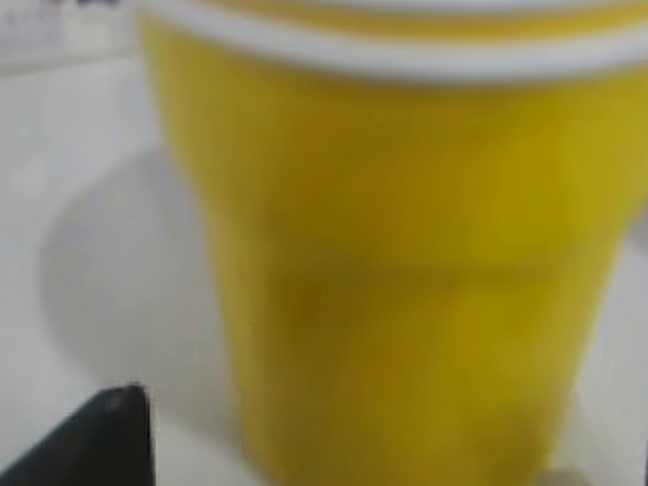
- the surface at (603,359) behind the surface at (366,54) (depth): 73 millimetres
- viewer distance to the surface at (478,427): 123 millimetres
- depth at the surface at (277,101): 89 millimetres
